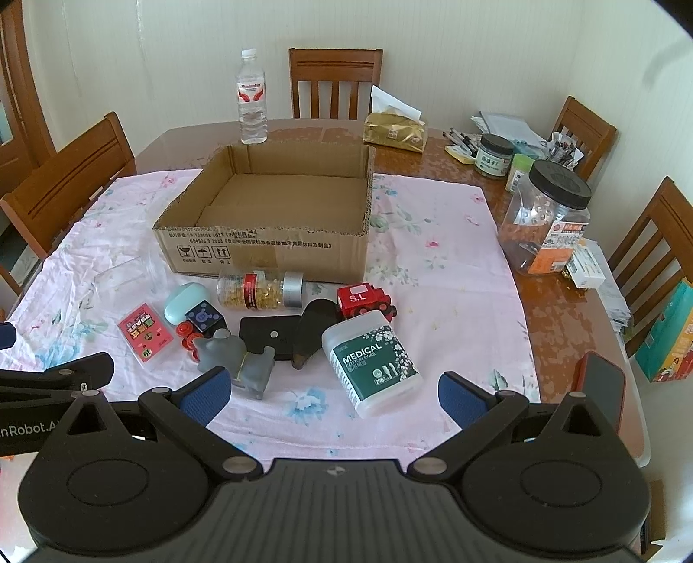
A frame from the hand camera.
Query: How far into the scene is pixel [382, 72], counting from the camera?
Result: 112.7 centimetres
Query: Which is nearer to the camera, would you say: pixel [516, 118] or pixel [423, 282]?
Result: pixel [423, 282]
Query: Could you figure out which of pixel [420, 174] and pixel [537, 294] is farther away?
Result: pixel [420, 174]
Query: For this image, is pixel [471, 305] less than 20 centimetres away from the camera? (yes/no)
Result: no
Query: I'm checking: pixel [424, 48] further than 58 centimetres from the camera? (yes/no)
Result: yes
